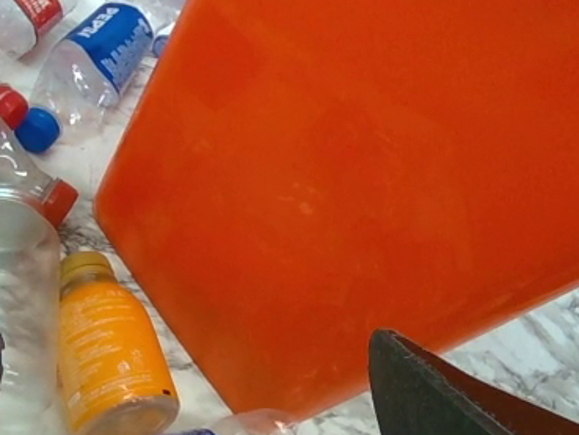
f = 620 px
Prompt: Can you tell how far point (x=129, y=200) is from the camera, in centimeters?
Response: Around 41.6 cm.

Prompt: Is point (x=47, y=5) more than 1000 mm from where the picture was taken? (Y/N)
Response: N.

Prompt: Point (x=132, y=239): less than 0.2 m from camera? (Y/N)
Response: N.

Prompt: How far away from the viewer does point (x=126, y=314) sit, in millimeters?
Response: It's about 348 mm away.

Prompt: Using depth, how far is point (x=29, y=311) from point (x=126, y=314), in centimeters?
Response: Roughly 5.5 cm in a straight line.

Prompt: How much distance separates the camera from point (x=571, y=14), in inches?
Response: 9.0 in from the camera.

